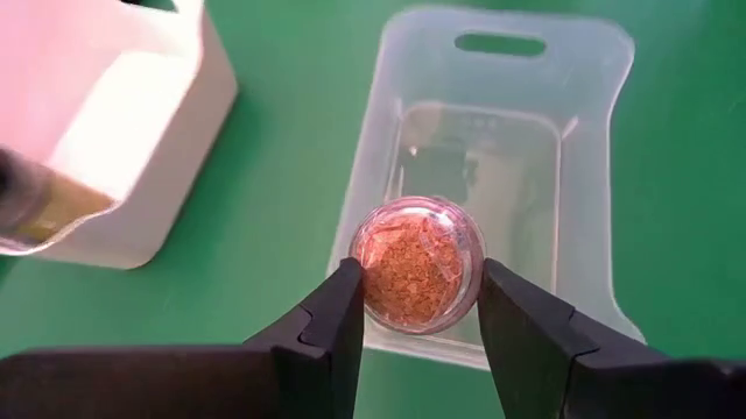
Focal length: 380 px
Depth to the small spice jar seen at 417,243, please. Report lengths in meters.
0.101

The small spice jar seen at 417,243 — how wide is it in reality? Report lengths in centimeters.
3.2

